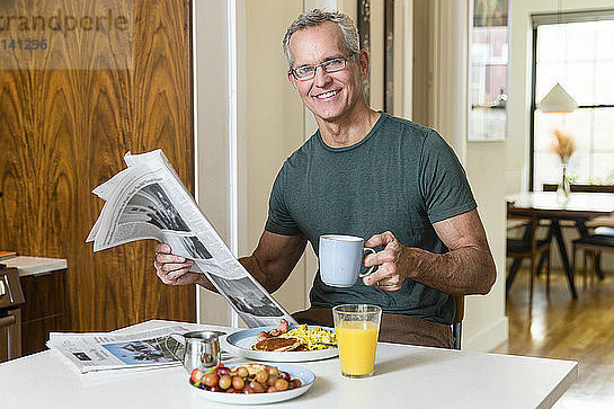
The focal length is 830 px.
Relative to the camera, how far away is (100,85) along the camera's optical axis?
2591 millimetres

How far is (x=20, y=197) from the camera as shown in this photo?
2825 mm

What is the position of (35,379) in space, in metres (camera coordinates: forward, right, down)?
(1.42, -0.47, 0.30)

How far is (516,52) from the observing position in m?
8.68

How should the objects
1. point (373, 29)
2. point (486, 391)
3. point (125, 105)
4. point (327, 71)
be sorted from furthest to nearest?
1. point (373, 29)
2. point (125, 105)
3. point (327, 71)
4. point (486, 391)

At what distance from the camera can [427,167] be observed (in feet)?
6.45

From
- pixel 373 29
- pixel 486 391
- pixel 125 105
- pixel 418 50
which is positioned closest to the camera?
pixel 486 391

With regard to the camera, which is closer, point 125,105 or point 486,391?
point 486,391

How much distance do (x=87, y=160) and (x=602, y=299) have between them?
17.9 feet

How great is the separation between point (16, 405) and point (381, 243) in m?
0.67

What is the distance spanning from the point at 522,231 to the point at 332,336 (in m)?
7.40

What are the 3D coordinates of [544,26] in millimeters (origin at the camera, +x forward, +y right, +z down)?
(8602, 2449, -1833)

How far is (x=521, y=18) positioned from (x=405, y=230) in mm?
7230

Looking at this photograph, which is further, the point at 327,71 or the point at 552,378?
the point at 327,71

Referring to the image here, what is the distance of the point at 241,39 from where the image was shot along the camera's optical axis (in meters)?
2.64

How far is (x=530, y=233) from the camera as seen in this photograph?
6728 millimetres

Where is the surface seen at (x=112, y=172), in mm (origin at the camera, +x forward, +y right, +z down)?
(2605, -611, -99)

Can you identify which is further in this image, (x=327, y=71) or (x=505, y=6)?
(x=505, y=6)

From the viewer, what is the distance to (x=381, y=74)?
3.72 metres

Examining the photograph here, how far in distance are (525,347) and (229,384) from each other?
4.25 meters

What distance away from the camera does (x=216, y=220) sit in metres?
2.60

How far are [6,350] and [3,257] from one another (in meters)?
0.40

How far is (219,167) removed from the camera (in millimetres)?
2585
